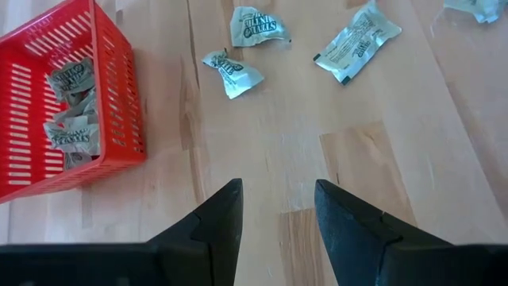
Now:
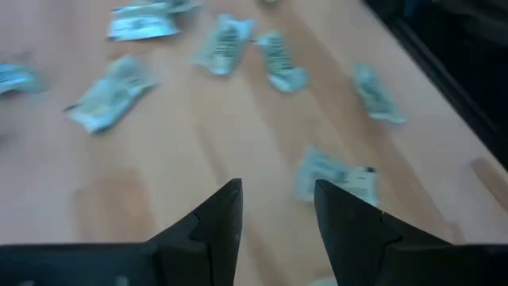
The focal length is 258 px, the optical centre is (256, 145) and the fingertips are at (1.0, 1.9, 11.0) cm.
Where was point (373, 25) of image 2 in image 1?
out of view
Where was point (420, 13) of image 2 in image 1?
out of view
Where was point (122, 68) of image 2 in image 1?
[365, 17]
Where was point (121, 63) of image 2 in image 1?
[364, 11]
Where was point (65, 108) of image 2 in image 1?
[312, 57]
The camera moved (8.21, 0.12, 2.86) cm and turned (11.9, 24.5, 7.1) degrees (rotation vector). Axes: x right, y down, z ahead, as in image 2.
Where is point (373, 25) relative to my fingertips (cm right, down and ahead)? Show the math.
Same point in image 1: out of view, so can't triangulate
Depth ≈ 22.6 cm
Right of the camera ≈ 10.4 cm
Down from the camera ≈ -10.7 cm
From the fingertips = (right, down, depth) − fingertips = (10.4, -10.7, 22.6) − (1.0, 1.9, 11.0) = (9.4, -12.6, 11.6) cm
Between the fingers? no
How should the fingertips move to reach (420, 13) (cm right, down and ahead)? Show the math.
Same point in image 1: out of view, so can't triangulate
Depth ≈ 23.8 cm
Right of the camera ≈ 15.4 cm
Down from the camera ≈ -12.4 cm
From the fingertips = (right, down, depth) − fingertips = (15.4, -12.4, 23.8) − (1.0, 1.9, 11.0) = (14.4, -14.3, 12.8) cm
Between the fingers? no
